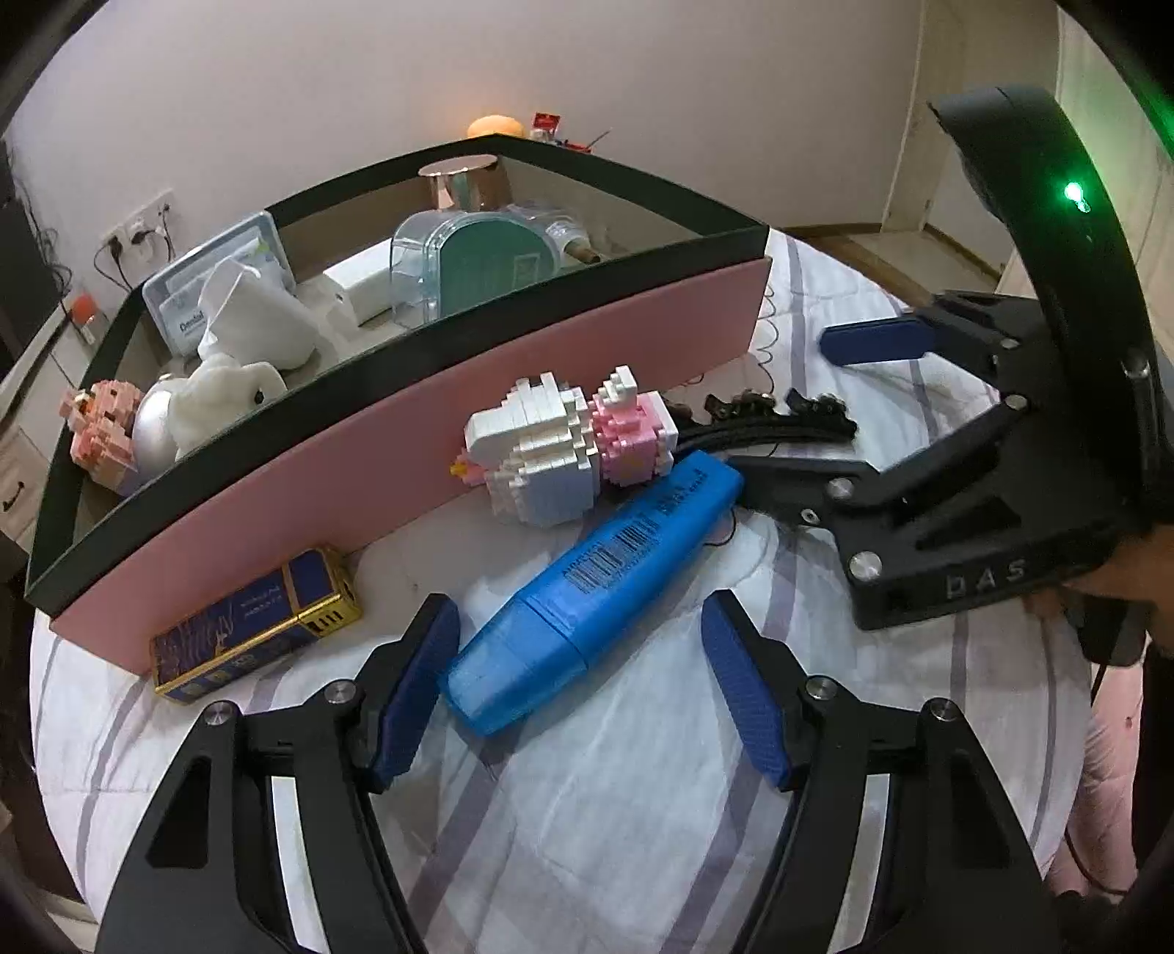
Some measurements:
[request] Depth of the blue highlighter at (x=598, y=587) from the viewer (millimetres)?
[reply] around 108 millimetres
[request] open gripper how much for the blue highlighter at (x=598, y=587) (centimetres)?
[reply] around 2.5 centimetres
